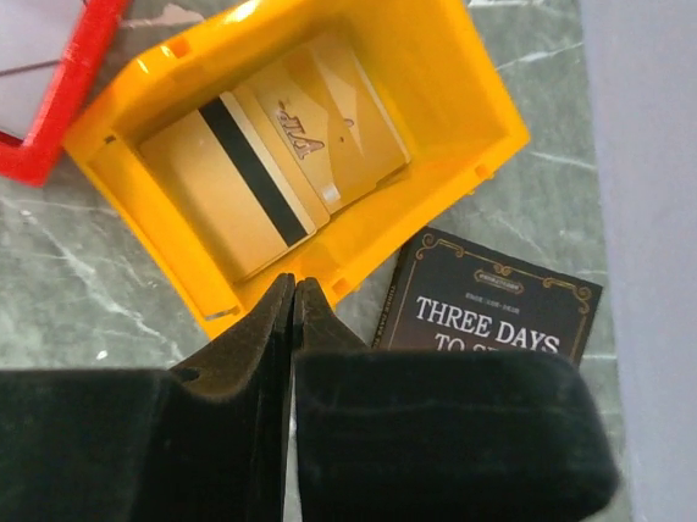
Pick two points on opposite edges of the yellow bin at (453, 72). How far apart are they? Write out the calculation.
True span ≈ 18.0 cm
Opposite edges: (135, 233), (485, 50)
Span in pixels = √((485 − 135)² + (233 − 50)²) = 395 px
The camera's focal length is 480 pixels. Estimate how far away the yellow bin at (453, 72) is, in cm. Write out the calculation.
Distance from the camera = focal length × true span / span in pixels = 480 × 18.0 / 395 = 21.9 cm
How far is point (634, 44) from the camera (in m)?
0.31
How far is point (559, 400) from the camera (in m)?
0.03
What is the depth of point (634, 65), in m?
0.32
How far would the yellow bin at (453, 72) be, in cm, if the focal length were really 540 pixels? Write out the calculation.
Distance from the camera = focal length × true span / span in pixels = 540 × 18.0 / 395 = 24.6 cm
